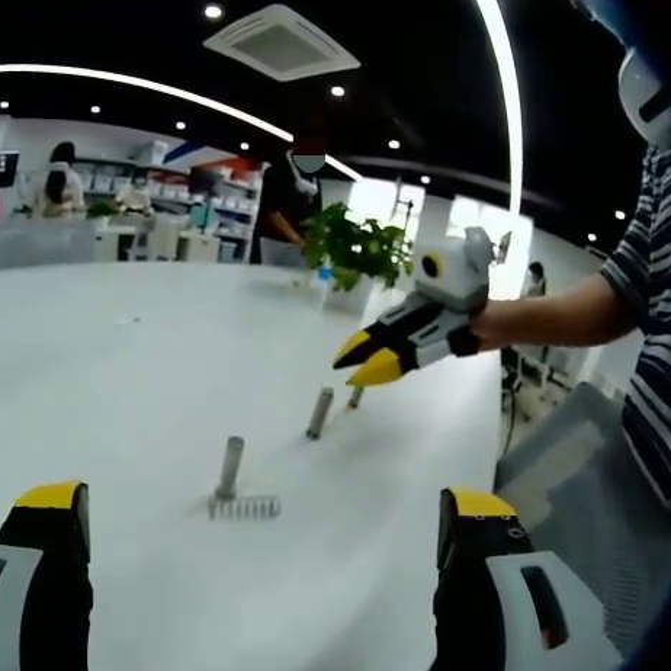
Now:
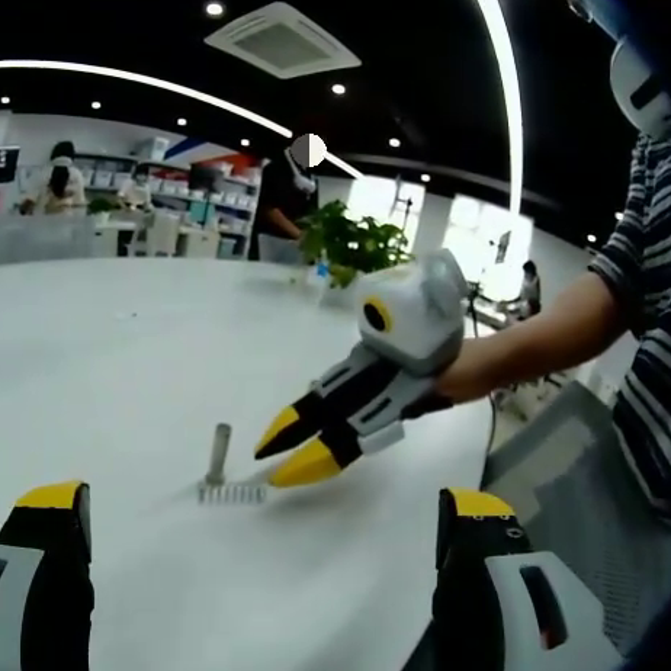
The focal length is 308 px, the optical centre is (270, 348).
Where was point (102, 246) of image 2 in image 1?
[103, 250]
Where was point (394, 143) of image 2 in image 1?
[393, 144]
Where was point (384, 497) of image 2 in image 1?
[399, 506]
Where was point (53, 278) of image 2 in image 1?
[52, 283]
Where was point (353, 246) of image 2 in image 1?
[357, 248]
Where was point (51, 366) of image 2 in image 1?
[51, 374]
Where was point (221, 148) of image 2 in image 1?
[220, 152]
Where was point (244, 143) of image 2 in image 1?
[244, 146]
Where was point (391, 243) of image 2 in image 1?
[394, 245]
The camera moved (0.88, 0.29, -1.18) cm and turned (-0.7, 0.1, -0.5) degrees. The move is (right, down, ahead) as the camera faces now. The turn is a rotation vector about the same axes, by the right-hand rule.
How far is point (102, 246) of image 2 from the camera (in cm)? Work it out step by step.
Match in image 1: (103, 250)
Lens distortion: too large to triangulate
Estimated depth ~ 237.6 cm
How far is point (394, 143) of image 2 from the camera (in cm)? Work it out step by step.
Match in image 1: (393, 144)
Lens distortion: too large to triangulate
Estimated depth ~ 362.6 cm
